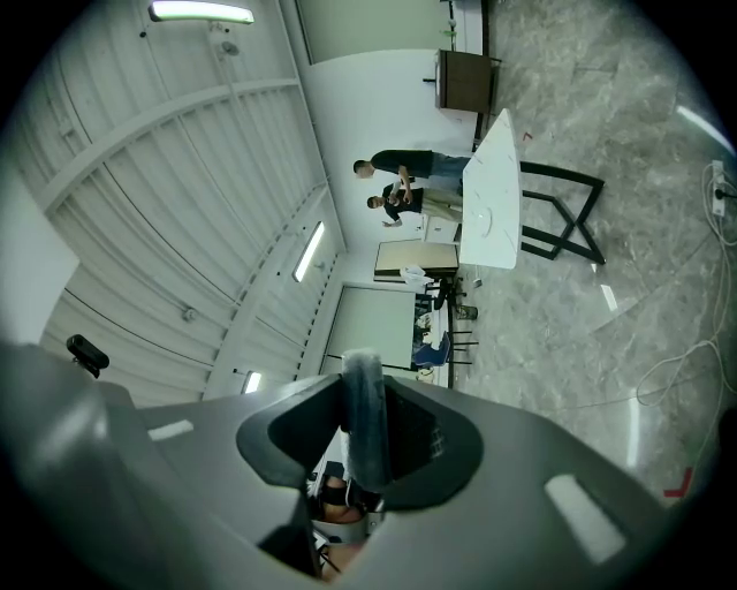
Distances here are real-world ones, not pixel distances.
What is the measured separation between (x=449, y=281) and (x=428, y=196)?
2.07m

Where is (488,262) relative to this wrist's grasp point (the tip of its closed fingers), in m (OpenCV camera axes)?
(0.622, -0.202, 0.659)

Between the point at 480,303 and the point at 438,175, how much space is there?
183.7cm

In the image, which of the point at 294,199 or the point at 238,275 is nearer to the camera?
the point at 238,275

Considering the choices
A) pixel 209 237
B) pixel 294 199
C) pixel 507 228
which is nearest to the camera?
pixel 507 228

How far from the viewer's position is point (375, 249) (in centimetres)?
473.6

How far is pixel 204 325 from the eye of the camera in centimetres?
135.6

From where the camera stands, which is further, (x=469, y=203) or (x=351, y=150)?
(x=351, y=150)

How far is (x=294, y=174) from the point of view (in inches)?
95.54

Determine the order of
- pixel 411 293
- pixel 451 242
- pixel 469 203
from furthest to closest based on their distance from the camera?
pixel 411 293, pixel 451 242, pixel 469 203

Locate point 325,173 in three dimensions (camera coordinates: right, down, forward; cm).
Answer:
(-82.6, -239.6, 309.0)

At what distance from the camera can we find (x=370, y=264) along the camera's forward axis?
179.90 inches

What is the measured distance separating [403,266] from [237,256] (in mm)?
2875

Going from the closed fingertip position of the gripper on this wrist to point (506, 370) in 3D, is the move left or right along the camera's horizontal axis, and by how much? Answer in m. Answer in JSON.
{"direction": "right", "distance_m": 1.467}

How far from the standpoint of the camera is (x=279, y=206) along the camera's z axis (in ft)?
7.43

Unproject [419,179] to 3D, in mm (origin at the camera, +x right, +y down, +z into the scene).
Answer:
(1016, -2142, 2907)

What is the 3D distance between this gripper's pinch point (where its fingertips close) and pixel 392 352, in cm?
374.2

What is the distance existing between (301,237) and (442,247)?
3.05 m

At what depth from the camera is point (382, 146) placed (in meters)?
2.52

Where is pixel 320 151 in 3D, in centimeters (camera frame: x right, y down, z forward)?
(-85.6, -264.4, 271.4)

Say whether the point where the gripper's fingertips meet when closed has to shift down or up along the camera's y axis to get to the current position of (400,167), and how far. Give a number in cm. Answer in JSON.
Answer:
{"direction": "up", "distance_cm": 143.7}

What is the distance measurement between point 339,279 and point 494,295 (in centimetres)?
343.9

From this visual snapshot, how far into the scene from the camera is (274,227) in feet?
7.40

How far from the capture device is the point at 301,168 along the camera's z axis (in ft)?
8.44

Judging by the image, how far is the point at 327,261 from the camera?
4.19 m

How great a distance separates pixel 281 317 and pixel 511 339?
309.8 cm

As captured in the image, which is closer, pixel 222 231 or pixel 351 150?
pixel 222 231
